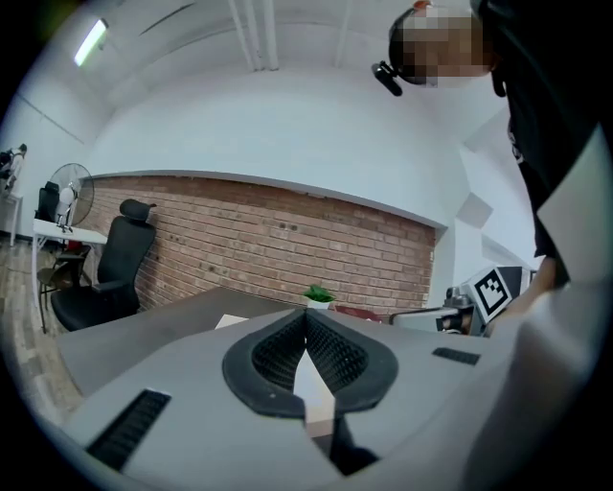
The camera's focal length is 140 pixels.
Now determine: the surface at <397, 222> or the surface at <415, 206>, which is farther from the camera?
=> The surface at <397, 222>.
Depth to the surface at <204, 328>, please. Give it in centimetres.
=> 35.9 cm.
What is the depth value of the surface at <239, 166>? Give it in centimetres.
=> 77.4 cm.
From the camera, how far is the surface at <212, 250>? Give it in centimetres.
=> 83.8 cm.
